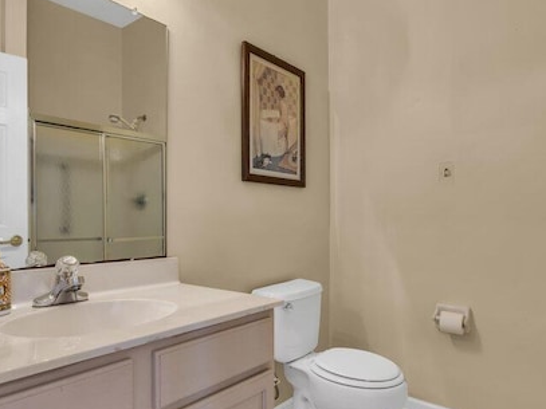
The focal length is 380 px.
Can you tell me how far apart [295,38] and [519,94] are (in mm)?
1139

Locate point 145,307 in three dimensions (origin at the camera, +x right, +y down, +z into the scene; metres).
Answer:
(-0.38, 0.31, 1.10)

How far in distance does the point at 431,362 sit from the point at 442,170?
3.28 ft

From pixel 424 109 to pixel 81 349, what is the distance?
6.36ft

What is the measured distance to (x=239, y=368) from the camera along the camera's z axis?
98 centimetres

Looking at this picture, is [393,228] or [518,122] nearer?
[518,122]

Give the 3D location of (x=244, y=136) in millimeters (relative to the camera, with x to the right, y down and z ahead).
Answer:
(-133, -315, 1779)

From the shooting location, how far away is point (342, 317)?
227cm

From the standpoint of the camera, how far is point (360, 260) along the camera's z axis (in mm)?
2224

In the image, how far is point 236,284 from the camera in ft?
5.66

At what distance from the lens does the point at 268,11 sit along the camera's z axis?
1.97 m

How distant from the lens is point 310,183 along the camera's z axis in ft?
7.27

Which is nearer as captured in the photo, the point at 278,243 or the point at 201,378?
the point at 201,378

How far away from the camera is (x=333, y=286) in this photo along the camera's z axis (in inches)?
91.3

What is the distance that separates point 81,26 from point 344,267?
1.77 metres

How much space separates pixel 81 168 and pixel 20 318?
50 centimetres

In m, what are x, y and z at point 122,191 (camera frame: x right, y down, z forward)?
(-0.53, -0.04, 1.31)

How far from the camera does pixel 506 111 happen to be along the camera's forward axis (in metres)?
1.82

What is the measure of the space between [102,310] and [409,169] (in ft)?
5.44

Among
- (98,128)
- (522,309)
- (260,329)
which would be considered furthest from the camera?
(522,309)

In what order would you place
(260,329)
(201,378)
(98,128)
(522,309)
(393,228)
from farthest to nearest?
(393,228) → (522,309) → (98,128) → (260,329) → (201,378)

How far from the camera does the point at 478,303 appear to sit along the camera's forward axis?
6.08ft

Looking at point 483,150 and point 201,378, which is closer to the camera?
point 201,378
